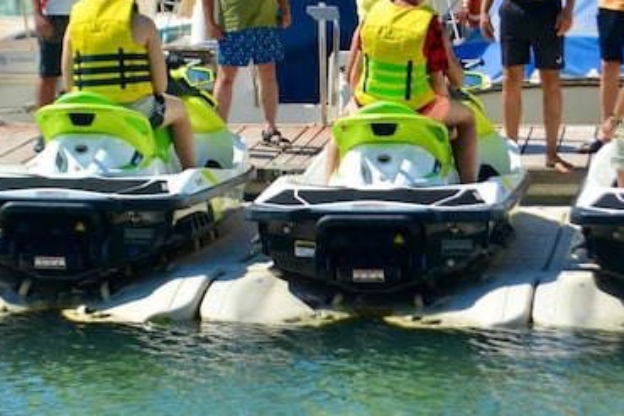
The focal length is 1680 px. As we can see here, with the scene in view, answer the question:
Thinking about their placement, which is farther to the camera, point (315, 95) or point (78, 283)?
point (315, 95)

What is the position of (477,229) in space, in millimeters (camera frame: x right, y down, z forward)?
(936, 118, 9523)

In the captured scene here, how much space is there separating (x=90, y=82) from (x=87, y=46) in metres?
0.22

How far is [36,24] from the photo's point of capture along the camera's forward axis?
12.3m

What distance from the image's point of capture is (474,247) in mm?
9584

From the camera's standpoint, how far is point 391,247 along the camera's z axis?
9.57 meters

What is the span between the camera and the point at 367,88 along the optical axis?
32.8 ft

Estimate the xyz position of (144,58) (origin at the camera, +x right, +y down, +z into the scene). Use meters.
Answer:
(-1.05, -0.94, 10.56)

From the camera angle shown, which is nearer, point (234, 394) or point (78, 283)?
point (234, 394)

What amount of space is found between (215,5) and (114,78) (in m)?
2.07

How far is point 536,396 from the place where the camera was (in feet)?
27.7

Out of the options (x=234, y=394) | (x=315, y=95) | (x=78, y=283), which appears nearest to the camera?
(x=234, y=394)

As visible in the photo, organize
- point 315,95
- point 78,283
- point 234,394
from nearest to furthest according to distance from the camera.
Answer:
point 234,394 < point 78,283 < point 315,95

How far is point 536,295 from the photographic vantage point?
981 cm

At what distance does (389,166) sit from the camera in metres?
9.83

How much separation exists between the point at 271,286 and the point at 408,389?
5.79ft

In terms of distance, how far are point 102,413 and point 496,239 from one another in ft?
8.87

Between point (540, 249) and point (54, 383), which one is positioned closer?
point (54, 383)

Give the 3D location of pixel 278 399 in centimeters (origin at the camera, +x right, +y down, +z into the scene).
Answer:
(-17, 96, 854)

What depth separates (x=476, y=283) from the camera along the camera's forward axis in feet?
33.1

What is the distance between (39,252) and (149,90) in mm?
1308

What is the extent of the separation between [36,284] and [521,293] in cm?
298

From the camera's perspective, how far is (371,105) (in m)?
9.79
